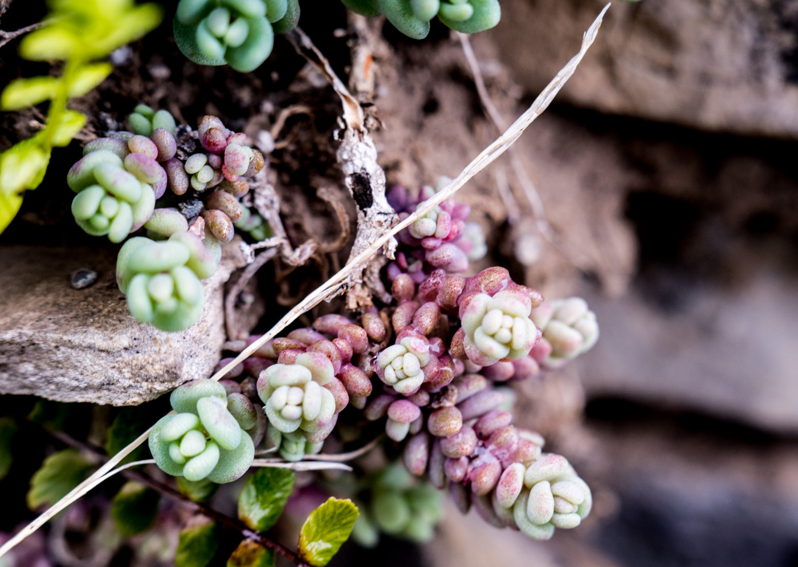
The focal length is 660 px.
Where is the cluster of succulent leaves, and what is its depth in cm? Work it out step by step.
Position in the image: (171, 237)
Edge pixels: (161, 111), (169, 329)
Size in the image = √((169 − 161)² + (329 − 111)²) = 218 px
Real size ≈ 1.8 cm
Depth = focal length × real size ÷ size in the image = 660 × 1.8 ÷ 218 = 5.4 cm
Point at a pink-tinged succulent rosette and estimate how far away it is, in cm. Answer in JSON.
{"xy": [542, 496], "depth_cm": 5.9}
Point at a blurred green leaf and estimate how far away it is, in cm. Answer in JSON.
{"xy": [57, 477], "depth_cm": 7.4}
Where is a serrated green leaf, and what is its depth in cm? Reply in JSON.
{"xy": [265, 497], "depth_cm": 6.8}
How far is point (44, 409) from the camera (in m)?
0.07
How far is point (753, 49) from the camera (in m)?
0.09
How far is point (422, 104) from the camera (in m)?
0.08
